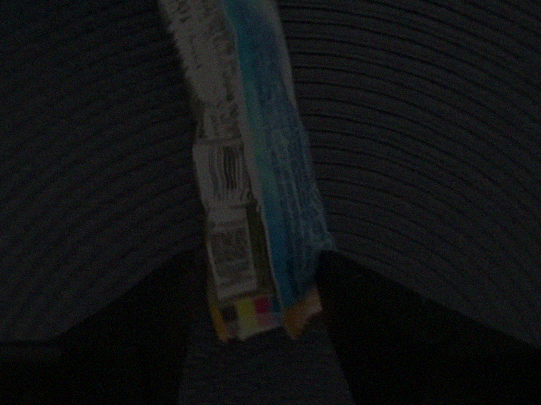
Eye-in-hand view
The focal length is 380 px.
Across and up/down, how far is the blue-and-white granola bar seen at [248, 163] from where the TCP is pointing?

left by 0.4 centimetres; up by 2.9 centimetres

